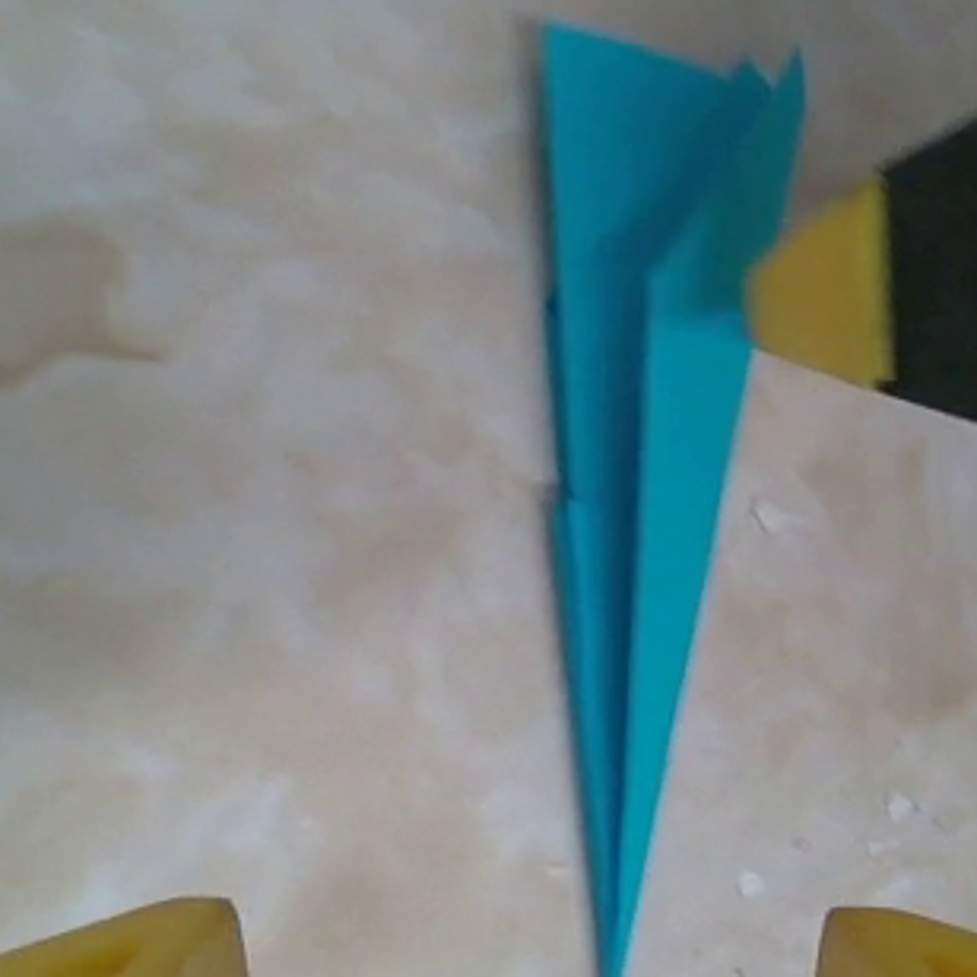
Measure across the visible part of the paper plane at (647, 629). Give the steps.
Actual size ≈ 18.7 cm
Edges: (633, 938), (673, 57)
Apparent size = √((673 − 633)² + (938 − 57)²) = 882 px
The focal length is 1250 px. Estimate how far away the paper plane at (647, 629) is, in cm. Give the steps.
Distance = focal length × actual size / apparent size = 1250 × 18.7 / 882 = 26.5 cm
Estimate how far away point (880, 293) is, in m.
0.199
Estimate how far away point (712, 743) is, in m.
0.258
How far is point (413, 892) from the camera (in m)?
0.218
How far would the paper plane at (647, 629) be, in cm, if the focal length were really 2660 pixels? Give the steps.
Distance = focal length × actual size / apparent size = 2660 × 18.7 / 882 = 56.4 cm
